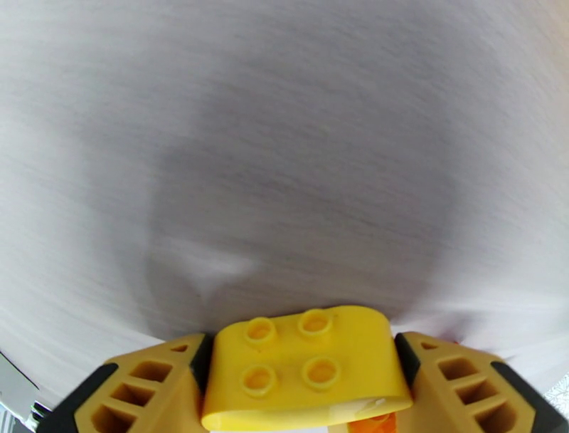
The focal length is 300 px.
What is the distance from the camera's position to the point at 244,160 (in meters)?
0.061

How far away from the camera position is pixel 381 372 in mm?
66

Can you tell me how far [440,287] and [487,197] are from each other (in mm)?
33

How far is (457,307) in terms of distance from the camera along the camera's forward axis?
0.093 m

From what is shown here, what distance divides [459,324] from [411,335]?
34 millimetres

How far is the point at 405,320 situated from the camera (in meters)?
0.092

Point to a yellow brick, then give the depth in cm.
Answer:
(306, 360), 7.0 cm

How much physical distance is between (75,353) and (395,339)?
13.6 cm

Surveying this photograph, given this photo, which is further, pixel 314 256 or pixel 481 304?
pixel 481 304

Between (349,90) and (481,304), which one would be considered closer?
(349,90)

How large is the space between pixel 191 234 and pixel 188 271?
12 millimetres

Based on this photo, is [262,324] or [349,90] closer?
[349,90]

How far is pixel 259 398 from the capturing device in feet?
0.204

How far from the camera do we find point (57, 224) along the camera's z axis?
63mm

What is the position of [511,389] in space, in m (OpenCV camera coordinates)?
(0.052, 0.043, 0.045)

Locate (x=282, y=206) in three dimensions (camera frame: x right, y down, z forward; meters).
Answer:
(-0.003, -0.001, 0.066)

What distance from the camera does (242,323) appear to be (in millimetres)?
83

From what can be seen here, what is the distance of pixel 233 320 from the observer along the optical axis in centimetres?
8.4
